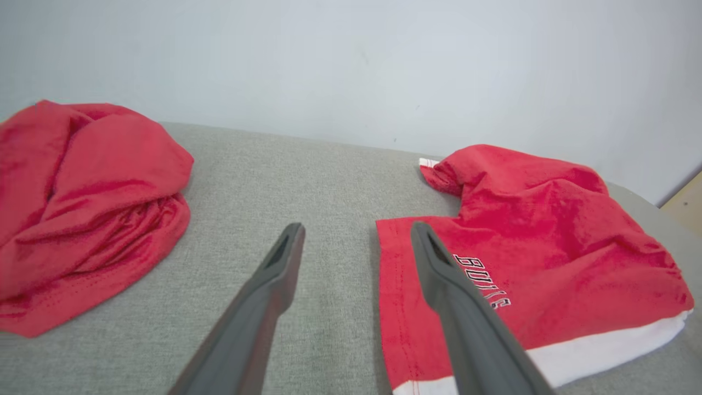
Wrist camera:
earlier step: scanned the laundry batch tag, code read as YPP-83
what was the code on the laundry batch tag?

the laundry batch tag code was YPP-83.

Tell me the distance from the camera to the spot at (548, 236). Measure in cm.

about 25.6 centimeters

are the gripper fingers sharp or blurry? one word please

blurry

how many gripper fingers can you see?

two fingers

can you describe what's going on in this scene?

two dark gripper fingers reach over a grey fabric-like surface with red cloth on it. there's a crumpled red bundle on the left, and on the right a partly spread red piece with a white band and some lettering. a plain pale wall is behind them.

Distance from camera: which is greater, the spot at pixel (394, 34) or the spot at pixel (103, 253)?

the spot at pixel (394, 34)

